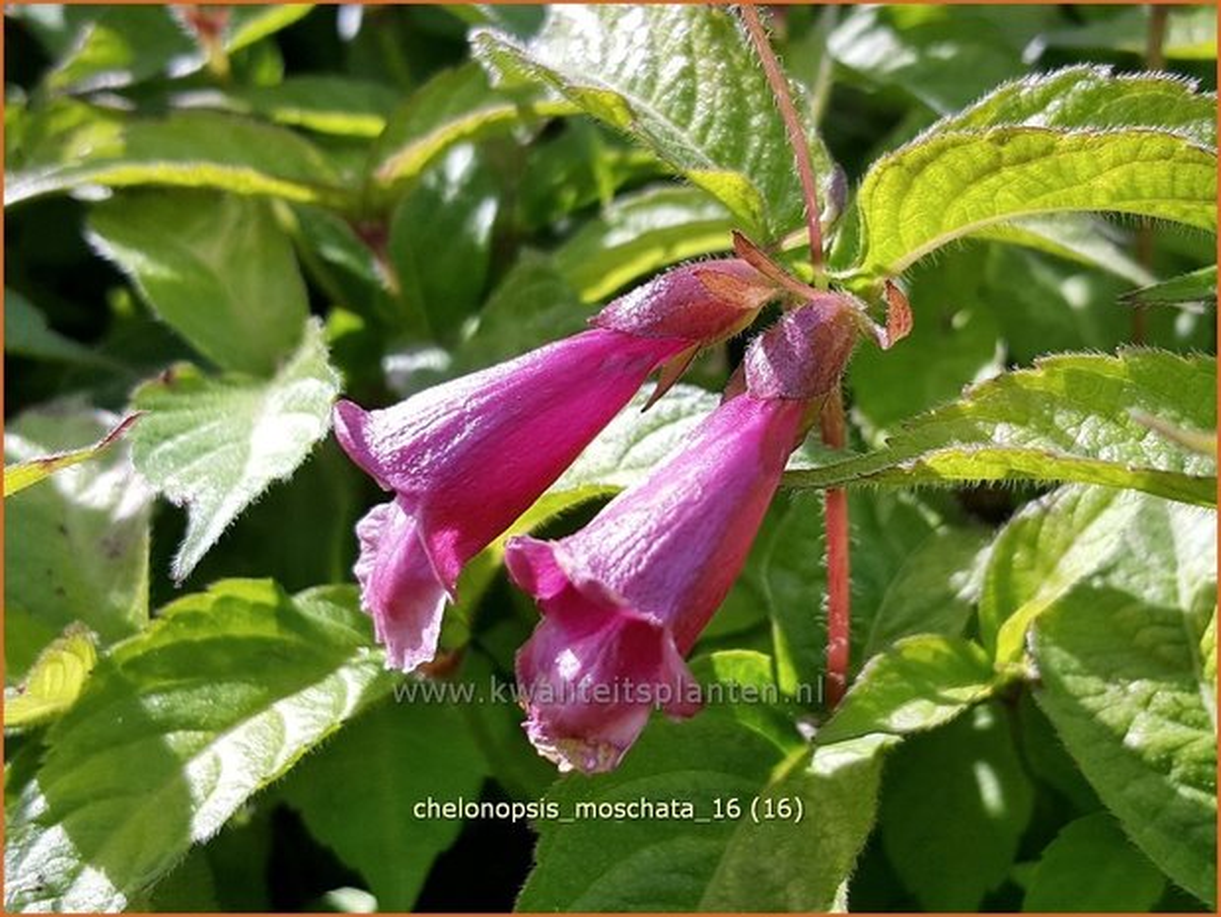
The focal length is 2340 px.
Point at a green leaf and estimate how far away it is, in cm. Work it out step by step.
Location: (718, 831)
Opposite edges: (537, 862), (876, 775)
Apparent size = sqrt((876 - 537)^2 + (862 - 775)^2) = 350 px
Actual size ≈ 3.1 cm
Distance = focal length * actual size / apparent size = 2340 * 3.1 / 350 = 20.7 cm
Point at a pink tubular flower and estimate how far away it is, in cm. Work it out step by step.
Location: (663, 557)
Opposite edges: (537, 746), (837, 300)
Apparent size = sqrt((837 - 537)^2 + (746 - 300)^2) = 538 px
Actual size ≈ 4.3 cm
Distance = focal length * actual size / apparent size = 2340 * 4.3 / 538 = 18.7 cm
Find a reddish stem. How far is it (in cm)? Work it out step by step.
Location: (835, 566)
Opposite edges: (835, 393), (835, 705)
Apparent size = 705 - 393 = 312 px
Actual size ≈ 2.9 cm
Distance = focal length * actual size / apparent size = 2340 * 2.9 / 312 = 21.8 cm
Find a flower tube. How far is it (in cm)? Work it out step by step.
Location: (509, 442)
Opposite edges: (356, 572), (738, 261)
Apparent size = sqrt((738 - 356)^2 + (572 - 261)^2) = 493 px
Actual size ≈ 4.2 cm
Distance = focal length * actual size / apparent size = 2340 * 4.2 / 493 = 19.9 cm
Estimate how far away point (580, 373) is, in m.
0.20
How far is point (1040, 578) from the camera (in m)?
0.22
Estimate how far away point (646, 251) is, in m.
0.26
